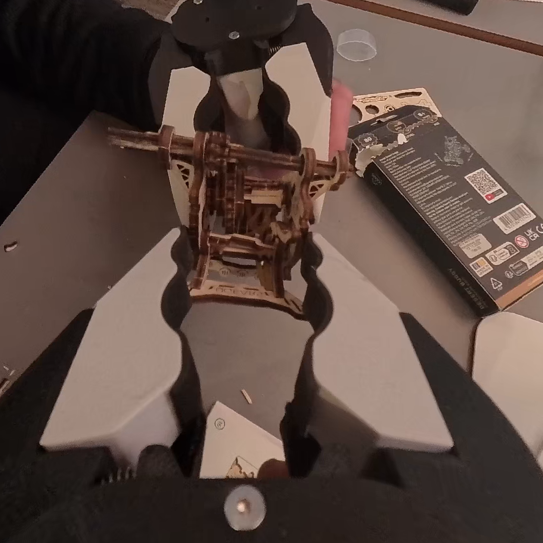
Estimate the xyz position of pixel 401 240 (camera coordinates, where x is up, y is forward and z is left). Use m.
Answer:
(0.028, 0.312, -0.112)

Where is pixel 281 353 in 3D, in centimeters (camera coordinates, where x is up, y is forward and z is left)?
(-6.0, 25.9, -0.6)

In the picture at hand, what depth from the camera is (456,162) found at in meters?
0.318

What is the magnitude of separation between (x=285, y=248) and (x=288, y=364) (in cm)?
13.6

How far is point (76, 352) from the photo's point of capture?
2.99 inches

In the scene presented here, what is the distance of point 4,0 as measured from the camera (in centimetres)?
27.9

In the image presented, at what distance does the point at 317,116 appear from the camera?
0.167 m

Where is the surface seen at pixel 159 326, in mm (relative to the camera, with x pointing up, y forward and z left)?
(-13, 84, 28)

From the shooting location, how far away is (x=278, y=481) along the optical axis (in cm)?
5.3

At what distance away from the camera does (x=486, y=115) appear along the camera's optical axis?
1.278 feet

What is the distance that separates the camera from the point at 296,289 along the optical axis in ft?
0.906

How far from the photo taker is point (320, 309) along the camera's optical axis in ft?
0.333

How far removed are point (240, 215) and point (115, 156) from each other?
232 millimetres

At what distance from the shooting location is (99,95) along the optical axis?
31.7 cm

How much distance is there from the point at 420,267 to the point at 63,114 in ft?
1.221
